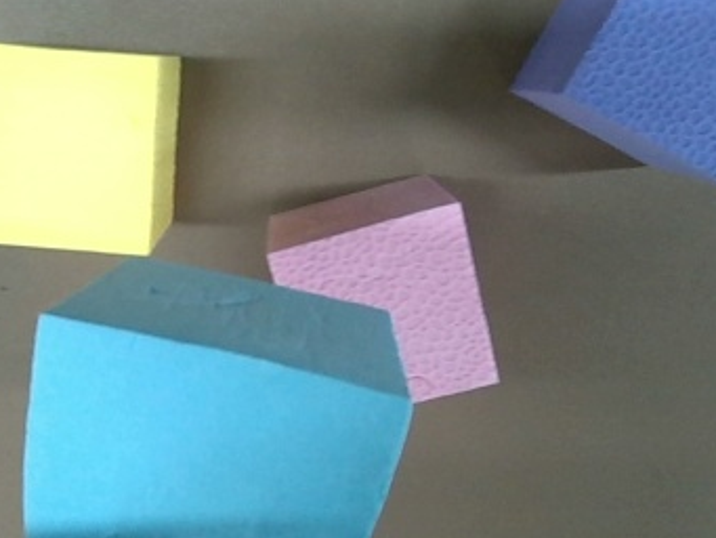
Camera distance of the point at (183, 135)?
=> About 29.3 cm.
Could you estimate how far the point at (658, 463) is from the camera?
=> About 34.4 cm.
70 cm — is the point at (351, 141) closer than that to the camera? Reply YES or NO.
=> YES.
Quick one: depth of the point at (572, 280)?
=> About 32.1 cm.
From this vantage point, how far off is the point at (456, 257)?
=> About 25.0 cm.
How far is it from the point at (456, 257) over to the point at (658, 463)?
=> About 15.4 cm.
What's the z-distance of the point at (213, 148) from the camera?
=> About 29.5 cm.
